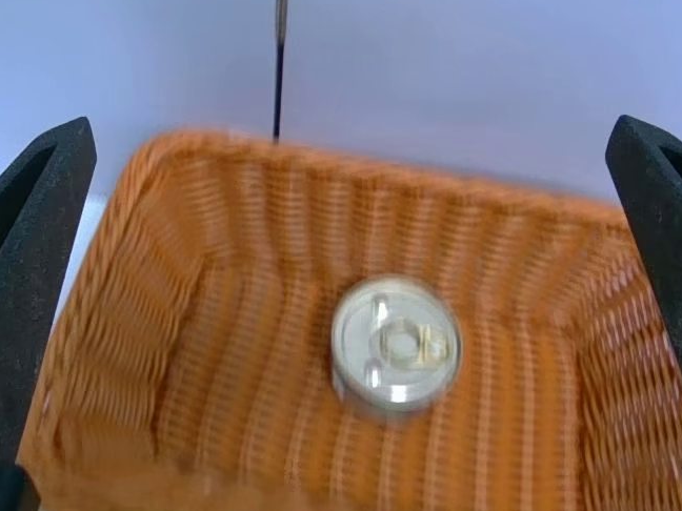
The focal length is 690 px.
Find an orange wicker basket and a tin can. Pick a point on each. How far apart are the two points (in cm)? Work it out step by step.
Orange wicker basket: pixel (193, 430), depth ≈ 35.1 cm
Tin can: pixel (394, 325), depth ≈ 35.6 cm
Gap across the image ≈ 11.7 cm
Depth gap = 35.6 − 35.1 = 0.5 cm
Straight-line distance = √(gap across the image² + depth gap²) = √(11.7² + 0.5²) = 11.7 cm
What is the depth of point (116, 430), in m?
0.325
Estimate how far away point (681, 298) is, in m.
0.094
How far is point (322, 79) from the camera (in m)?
0.340
